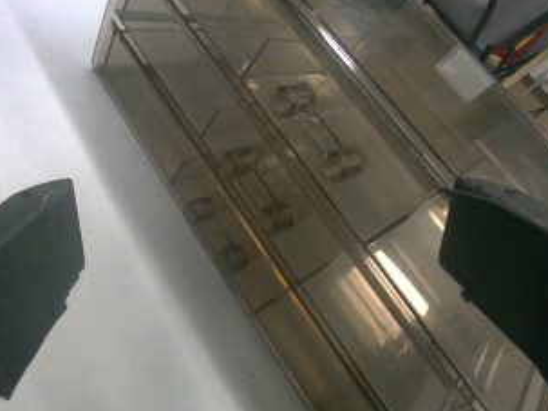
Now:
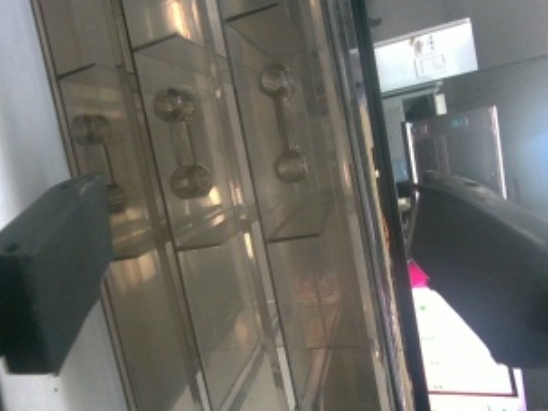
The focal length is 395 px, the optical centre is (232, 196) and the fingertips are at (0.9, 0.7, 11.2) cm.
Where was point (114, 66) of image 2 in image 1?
[197, 155]
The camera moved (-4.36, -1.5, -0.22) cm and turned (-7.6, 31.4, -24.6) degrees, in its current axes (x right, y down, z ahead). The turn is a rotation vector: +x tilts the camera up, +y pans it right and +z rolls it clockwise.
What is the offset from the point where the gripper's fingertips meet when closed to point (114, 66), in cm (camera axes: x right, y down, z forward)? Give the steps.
Match in image 1: (197, 155)
Lens distortion: small
Without the rotation = (197, 155) rotated by (7.6, -31.4, 24.6) degrees = (-15, 18)
Shift in x = -15 - 114 = -129 px
Pixels from centre = -15 - 232 = -247 px
Depth = (focal length × move right - pixels from centre × move ahead) / shift = (395 × (-4.36) - (-247) × (-0.22)) / (-129) = (-1722.2 - 54.34) / (-129) = -1776.54 / (-129) = 13.8 cm
Right of the camera = (x - centre x) × depth / focal length = (114 - 232) × 13.8 / 395 = -4.1 cm
Down from the camera = (y - centre y) × depth / focal length = (66 - 196) × 13.8 / 395 = -4.5 cm
From the fingertips = (right, down, depth) - fingertips = (-4.1, -4.5, 13.8) - (0.9, 0.7, 11.2) = (-5.0, -5.2, 2.6) cm
Would the fingertips close on that exact spot? no
